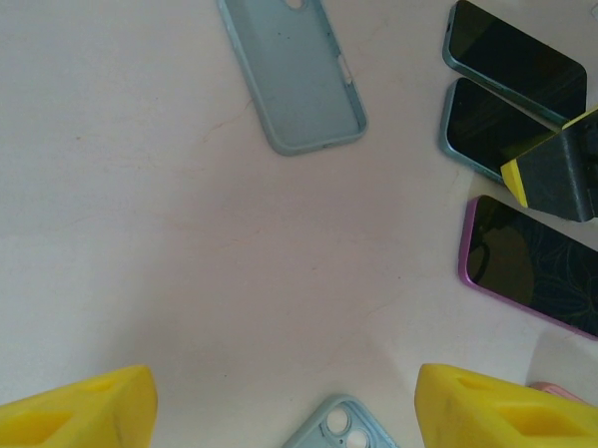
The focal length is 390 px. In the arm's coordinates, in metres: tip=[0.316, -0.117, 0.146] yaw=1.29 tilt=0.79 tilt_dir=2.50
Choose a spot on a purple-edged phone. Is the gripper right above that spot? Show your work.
Purple-edged phone: at (538, 263)
Spot straight below the gripper: (206, 366)
Offset right in the picture ≈ 0.243 m
Offset up in the picture ≈ 0.067 m
Picture right, in the arm's axes = (cos(yaw), sin(yaw)) = (cos(1.29), sin(1.29)) = (0.277, 0.961)
Picture up, in the arm's axes = (-sin(yaw), cos(yaw)) = (-0.961, 0.277)
Move = offset right × picture right + offset up × picture up = 0.243 × (0.277, 0.961) + 0.067 × (-0.961, 0.277) = (0.003, 0.252) m
Goal = tip + move = (0.316, -0.117) + (0.003, 0.252) = (0.319, 0.135) m
Distance to move = √(0.003² + 0.252²) = 0.252 m
Lined up (within 0.02 m)? 0.252 ≥ 0.02, so no
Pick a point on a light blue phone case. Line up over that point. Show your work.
Light blue phone case: at (299, 75)
Spot straight below the gripper: (206, 366)
Offset right in the picture ≈ 0.056 m
Offset up in the picture ≈ 0.193 m
Picture right, in the arm's axes = (cos(yaw), sin(yaw)) = (cos(1.29), sin(1.29)) = (0.277, 0.961)
Picture up, in the arm's axes = (-sin(yaw), cos(yaw)) = (-0.961, 0.277)
Move = offset right × picture right + offset up × picture up = 0.056 × (0.277, 0.961) + 0.193 × (-0.961, 0.277) = (-0.170, 0.107) m
Goal = tip + move = (0.316, -0.117) + (-0.170, 0.107) = (0.146, -0.010) m
Distance to move = √((-0.170)² + 0.107²) = 0.201 m
Already lined up (within 0.02 m)? 0.201 ≥ 0.02, so no
